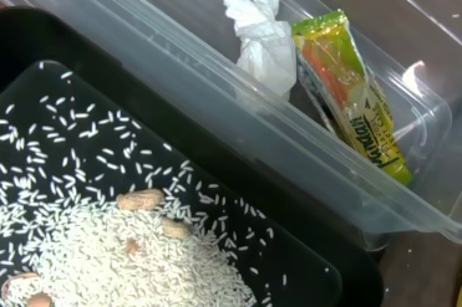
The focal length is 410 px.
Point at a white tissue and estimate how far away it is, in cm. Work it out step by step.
Pixel: (267, 60)
Opposite edges: (241, 43), (290, 33)
Size in the image = √((290 - 241)² + (43 - 33)²) = 50 px
True size ≈ 3.2 cm
Depth = focal length × true size / size in the image = 410 × 3.2 / 50 = 26.2 cm
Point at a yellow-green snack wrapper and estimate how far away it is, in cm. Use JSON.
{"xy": [339, 82], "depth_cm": 27.6}
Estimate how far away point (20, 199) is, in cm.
23.3
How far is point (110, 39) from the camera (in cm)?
21.7
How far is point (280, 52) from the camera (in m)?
0.251
